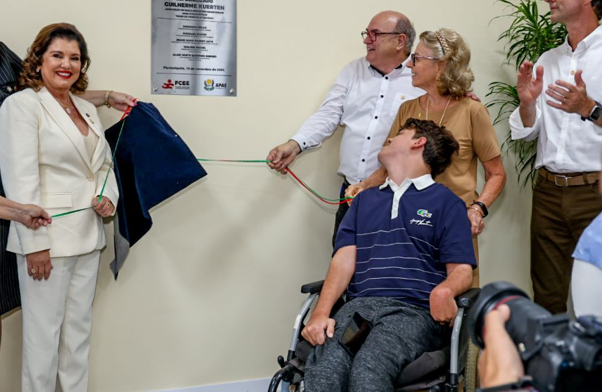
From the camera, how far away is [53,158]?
262 centimetres

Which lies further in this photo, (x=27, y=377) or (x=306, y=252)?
(x=306, y=252)

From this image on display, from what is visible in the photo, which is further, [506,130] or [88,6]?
[506,130]

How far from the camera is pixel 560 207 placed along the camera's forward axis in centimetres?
310

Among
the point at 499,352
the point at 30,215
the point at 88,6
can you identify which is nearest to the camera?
the point at 499,352

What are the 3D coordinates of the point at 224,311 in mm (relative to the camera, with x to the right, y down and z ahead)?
(-377, 568, 3311)

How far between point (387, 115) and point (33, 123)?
1604mm

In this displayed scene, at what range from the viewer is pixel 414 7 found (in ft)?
11.7

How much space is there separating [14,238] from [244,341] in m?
1.26

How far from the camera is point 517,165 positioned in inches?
150

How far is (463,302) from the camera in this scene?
222cm

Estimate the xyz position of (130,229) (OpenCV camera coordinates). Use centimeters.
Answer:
(-76, 15, 295)

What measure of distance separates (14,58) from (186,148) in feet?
2.67

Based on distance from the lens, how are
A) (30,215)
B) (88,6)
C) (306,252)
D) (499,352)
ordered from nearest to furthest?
(499,352), (30,215), (88,6), (306,252)

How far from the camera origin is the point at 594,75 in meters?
3.00

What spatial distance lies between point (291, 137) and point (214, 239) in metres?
0.64

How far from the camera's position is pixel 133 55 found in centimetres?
303

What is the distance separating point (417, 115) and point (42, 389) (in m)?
1.96

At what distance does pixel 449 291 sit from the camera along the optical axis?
2289mm

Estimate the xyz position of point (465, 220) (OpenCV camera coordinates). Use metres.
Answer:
(0.58, 0.09, 2.44)

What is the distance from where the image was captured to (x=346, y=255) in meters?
2.54

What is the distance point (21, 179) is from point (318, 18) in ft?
5.45

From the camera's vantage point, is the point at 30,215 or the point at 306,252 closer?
the point at 30,215
